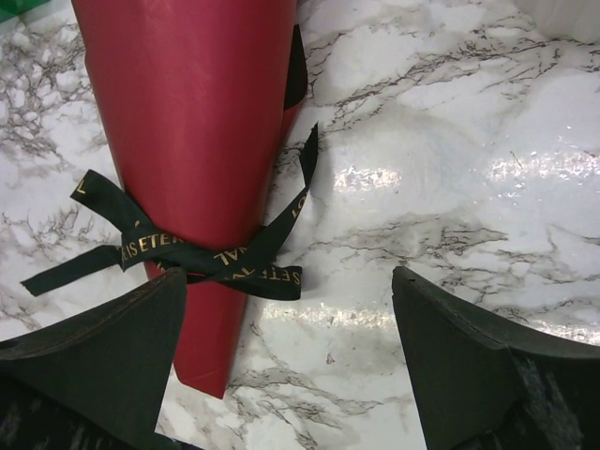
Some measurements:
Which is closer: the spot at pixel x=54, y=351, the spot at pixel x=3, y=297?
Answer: the spot at pixel x=54, y=351
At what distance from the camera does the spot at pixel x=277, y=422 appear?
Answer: 12.0 inches
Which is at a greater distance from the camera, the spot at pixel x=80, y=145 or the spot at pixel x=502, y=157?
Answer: the spot at pixel x=80, y=145
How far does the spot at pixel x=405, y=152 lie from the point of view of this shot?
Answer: 10.0 inches
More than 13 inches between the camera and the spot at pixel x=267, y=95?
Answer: no
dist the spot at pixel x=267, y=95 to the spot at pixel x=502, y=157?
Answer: 6.1 inches
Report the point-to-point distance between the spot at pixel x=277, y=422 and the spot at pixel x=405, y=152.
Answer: 9.4 inches
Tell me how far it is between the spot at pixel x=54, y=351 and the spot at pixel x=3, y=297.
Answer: 20.7 inches
